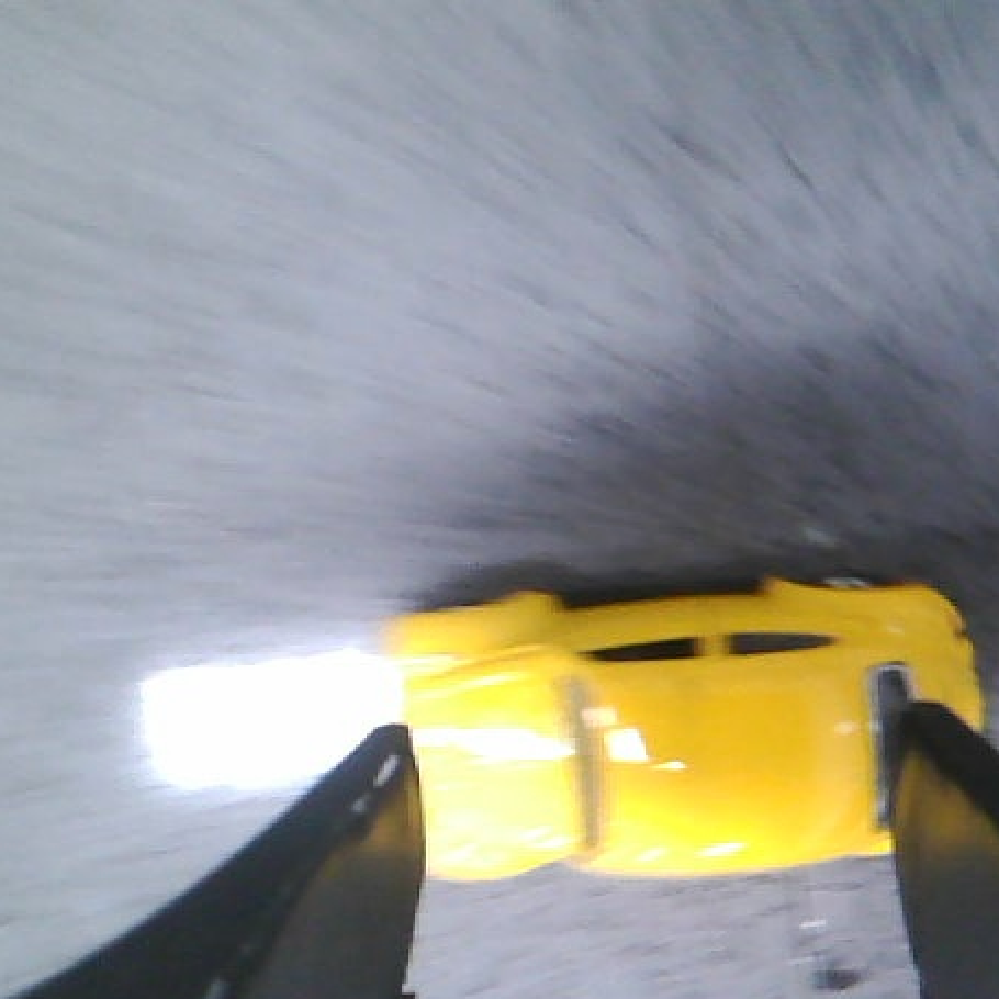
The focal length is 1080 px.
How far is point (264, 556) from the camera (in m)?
0.205
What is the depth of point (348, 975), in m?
0.087
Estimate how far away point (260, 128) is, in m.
0.196
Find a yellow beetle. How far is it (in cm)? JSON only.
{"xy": [690, 734], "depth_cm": 16.8}
